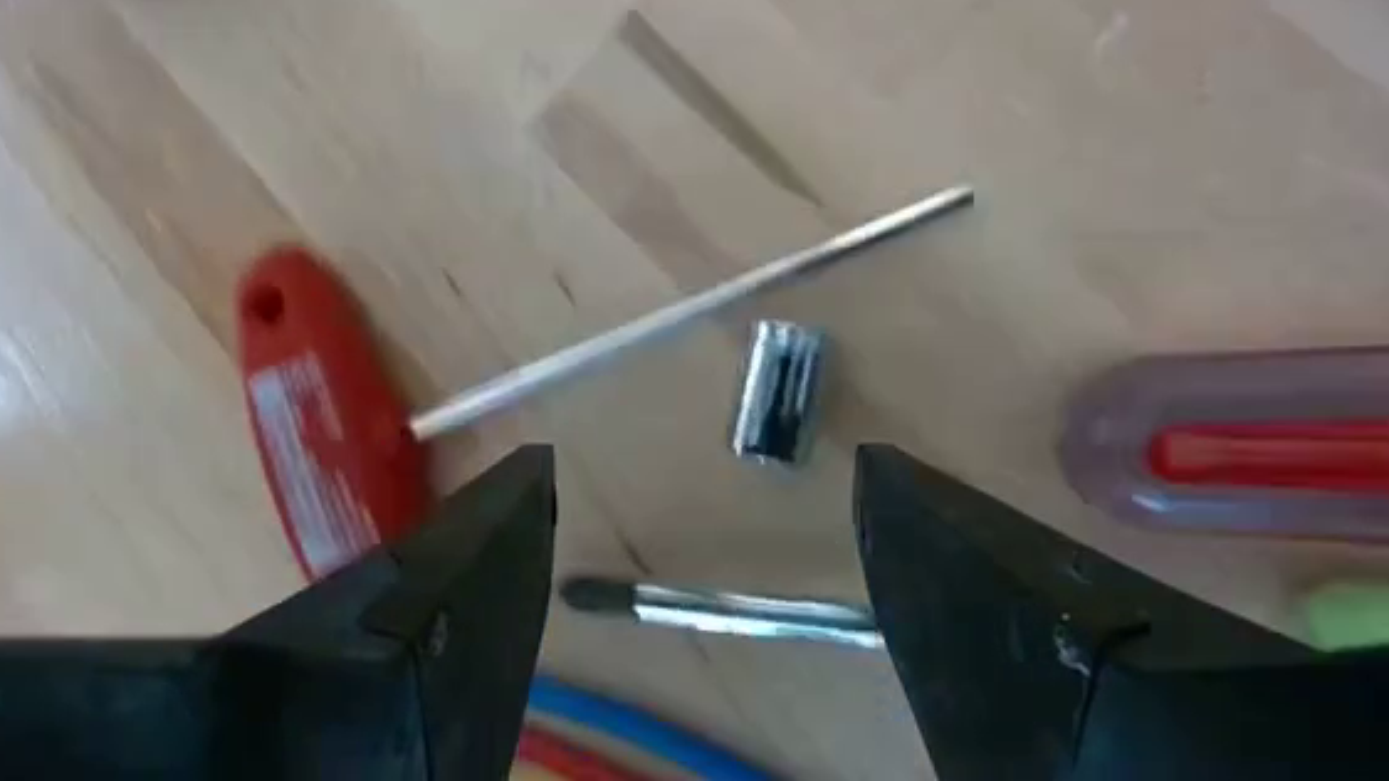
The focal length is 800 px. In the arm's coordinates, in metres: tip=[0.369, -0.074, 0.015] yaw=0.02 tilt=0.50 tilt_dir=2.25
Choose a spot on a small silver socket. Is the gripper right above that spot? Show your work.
Small silver socket: pixel (779, 394)
Where the gripper would land: (750, 463)
Gap right in the image ≈ 0.006 m
Gap up in the image ≈ 0.011 m
Image right, in the arm's axes = (cos(yaw), sin(yaw)) = (cos(0.02), sin(0.02)) = (1.000, 0.020)
Image up, in the arm's axes = (-sin(yaw), cos(yaw)) = (-0.020, 1.000)
Move = gap right · image right + gap up · image up = 0.006 · (1.000, 0.020) + 0.011 · (-0.020, 1.000) = (0.006, 0.011) m
Goal = tip + move = (0.369, -0.074) + (0.006, 0.011) = (0.375, -0.063) m
Length of the move = √(0.006² + 0.011²) = 0.013 m
Lined up (within 0.02 m)? 0.013 < 0.02, so yes
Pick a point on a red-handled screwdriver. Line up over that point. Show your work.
Red-handled screwdriver: pixel (1256, 448)
Where the gripper would land: (750, 463)
Gap right in the image ≈ 0.065 m
Gap up in the image ≈ 0.005 m
Image right, in the arm's axes = (cos(yaw), sin(yaw)) = (cos(0.02), sin(0.02)) = (1.000, 0.020)
Image up, in the arm's axes = (-sin(yaw), cos(yaw)) = (-0.020, 1.000)
Move = gap right · image right + gap up · image up = 0.065 · (1.000, 0.020) + 0.005 · (-0.020, 1.000) = (0.065, 0.006) m
Goal = tip + move = (0.369, -0.074) + (0.065, 0.006) = (0.434, -0.068) m
Length of the move = √(0.065² + 0.006²) = 0.065 m
Already lined up (within 0.02 m)? 0.065 ≥ 0.02, so no
